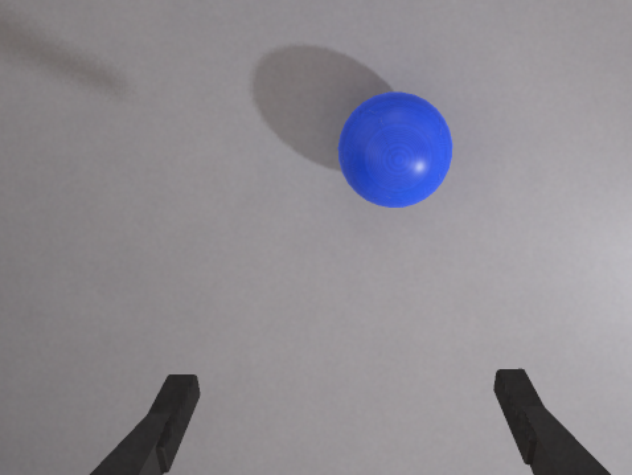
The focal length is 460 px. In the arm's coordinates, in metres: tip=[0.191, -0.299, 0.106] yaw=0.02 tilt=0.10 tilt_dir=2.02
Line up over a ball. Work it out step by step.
Ball: at (395, 150)
Where the gripper would land: (357, 234)
Gap right in the image ≈ 0.021 m
Gap up in the image ≈ 0.068 m
Image right, in the arm's axes = (cos(yaw), sin(yaw)) = (cos(0.02), sin(0.02)) = (1.000, 0.020)
Image up, in the arm's axes = (-sin(yaw), cos(yaw)) = (-0.020, 1.000)
Move = gap right · image right + gap up · image up = 0.021 · (1.000, 0.020) + 0.068 · (-0.020, 1.000) = (0.020, 0.068) m
New position = tip + move = (0.191, -0.299) + (0.020, 0.068) = (0.211, -0.231) m
Distance to move = √(0.020² + 0.068²) = 0.071 m
Lined up before the move (within 0.02 m)? 0.071 ≥ 0.02, so no
